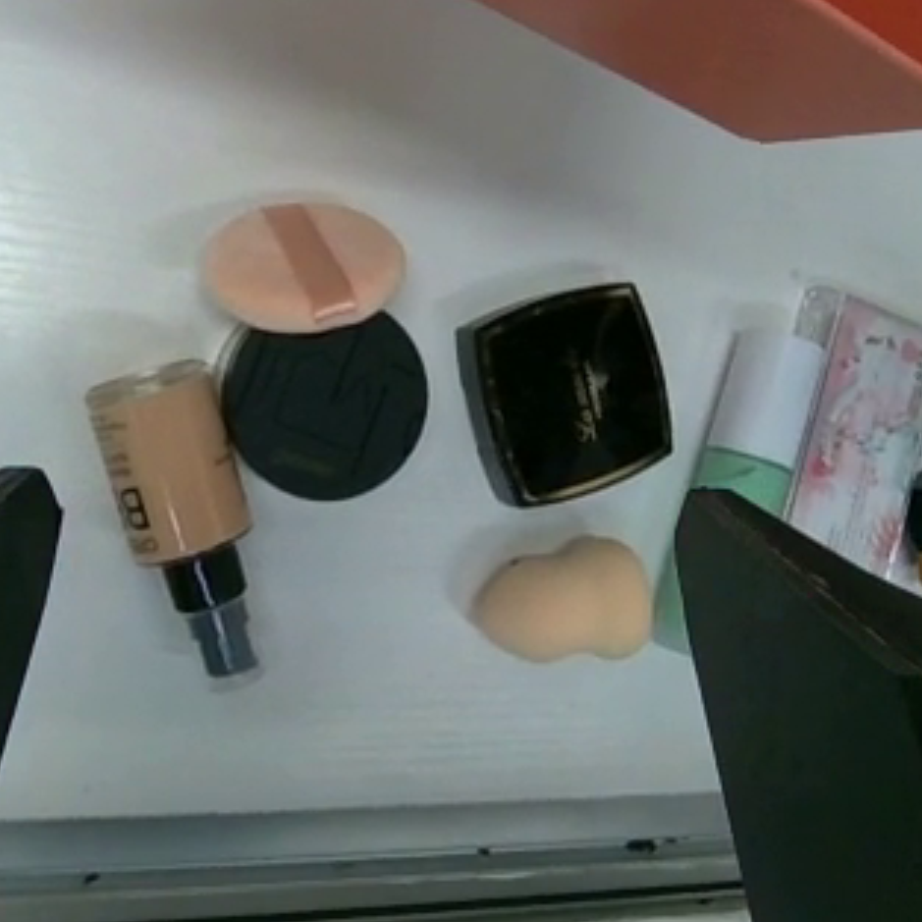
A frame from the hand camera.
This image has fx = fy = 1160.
Prompt: How much distance lies between the makeup at (175, 478) and the square black compact at (567, 393), point to point? Reply in plain English.
Response: Estimated: 133 mm.

Prompt: In this picture, how far from the camera is the makeup at (175, 478)? Reply in plain English.
Response: 321 mm from the camera.

Prompt: Looking at the picture, what's the actual width of the makeup at (175, 478)? Reply in plain English.
Response: My estimate is 34 mm.

Prompt: Determine the length of the makeup at (175, 478). Reply in plain English.
Response: I'd say 92 mm.

